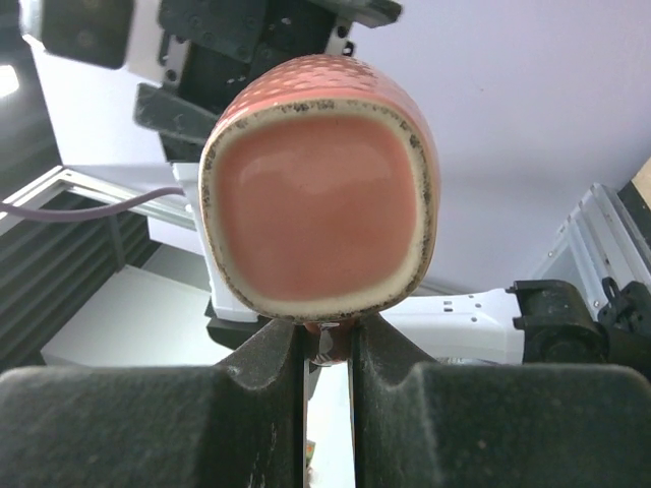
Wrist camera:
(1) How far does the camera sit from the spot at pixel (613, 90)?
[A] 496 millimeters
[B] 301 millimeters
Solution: A
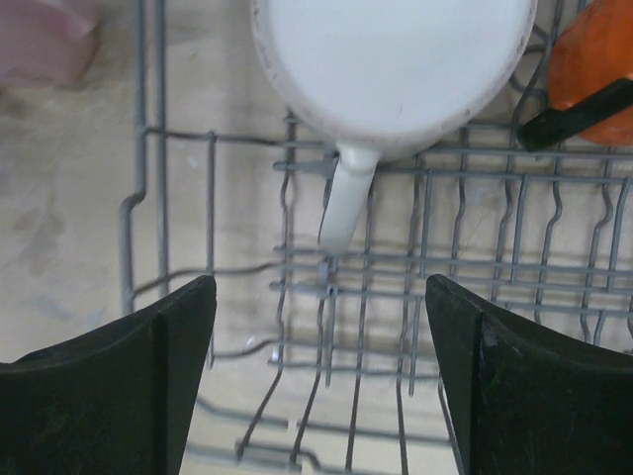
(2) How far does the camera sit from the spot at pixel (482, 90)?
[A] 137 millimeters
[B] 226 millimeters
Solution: A
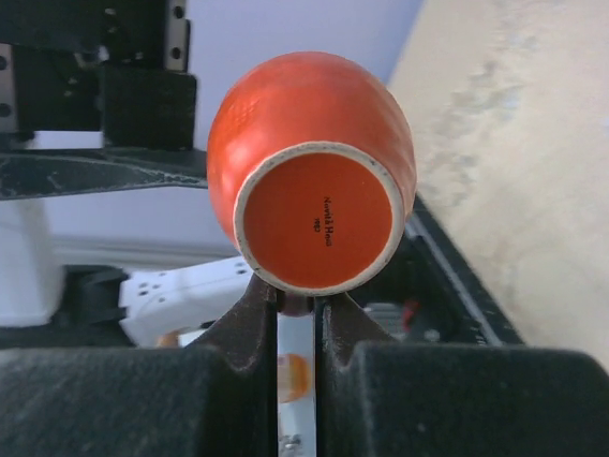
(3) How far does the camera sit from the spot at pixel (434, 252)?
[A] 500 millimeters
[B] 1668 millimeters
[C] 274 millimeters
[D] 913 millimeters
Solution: A
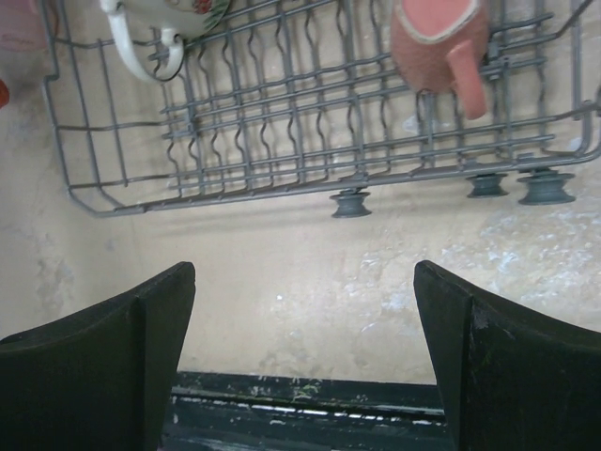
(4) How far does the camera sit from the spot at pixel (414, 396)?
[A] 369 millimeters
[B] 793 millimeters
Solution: A
